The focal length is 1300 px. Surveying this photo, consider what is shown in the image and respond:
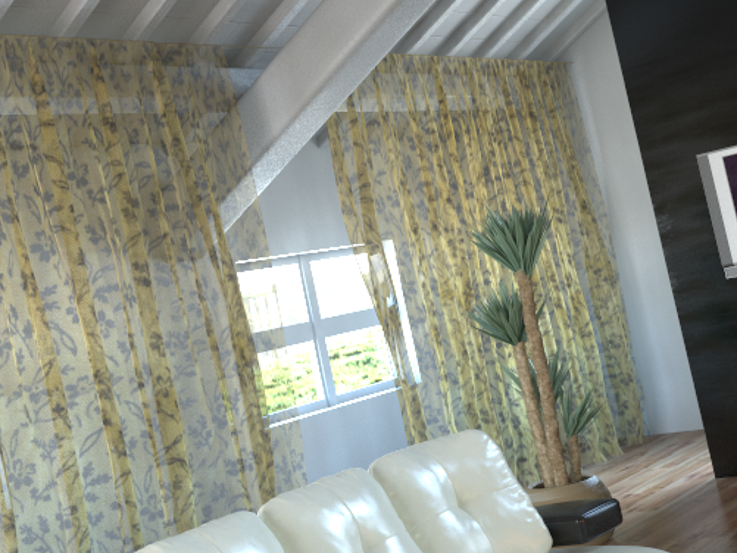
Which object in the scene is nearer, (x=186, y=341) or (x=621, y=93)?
(x=621, y=93)

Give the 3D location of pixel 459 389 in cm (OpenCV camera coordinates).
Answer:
(91, 112, 1325)

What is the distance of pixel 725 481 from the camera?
21.9 feet

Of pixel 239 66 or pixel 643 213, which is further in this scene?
pixel 643 213

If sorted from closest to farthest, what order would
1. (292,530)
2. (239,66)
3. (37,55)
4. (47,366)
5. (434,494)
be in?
(292,530) < (434,494) < (239,66) < (37,55) < (47,366)

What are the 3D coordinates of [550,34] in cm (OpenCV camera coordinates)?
(122, -162, 866)

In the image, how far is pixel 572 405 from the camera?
48.7 ft

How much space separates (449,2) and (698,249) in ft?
6.41

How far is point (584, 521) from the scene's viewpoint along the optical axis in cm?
388

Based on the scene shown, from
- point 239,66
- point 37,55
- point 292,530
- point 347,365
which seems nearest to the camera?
point 292,530

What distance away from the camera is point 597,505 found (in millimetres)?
3963

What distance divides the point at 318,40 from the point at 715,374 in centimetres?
266

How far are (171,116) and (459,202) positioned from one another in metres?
3.90

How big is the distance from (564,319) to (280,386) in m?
10.1

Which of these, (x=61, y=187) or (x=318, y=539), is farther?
(x=61, y=187)

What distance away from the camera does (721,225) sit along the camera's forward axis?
6589 millimetres

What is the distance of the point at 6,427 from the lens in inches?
376

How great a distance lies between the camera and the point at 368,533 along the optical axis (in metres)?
3.43

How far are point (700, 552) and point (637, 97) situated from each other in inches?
99.8

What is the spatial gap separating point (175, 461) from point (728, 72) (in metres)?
8.56

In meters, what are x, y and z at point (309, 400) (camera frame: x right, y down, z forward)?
(-0.35, 0.73, 7.76)

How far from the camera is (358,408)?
25.7 feet

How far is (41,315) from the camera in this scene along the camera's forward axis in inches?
549
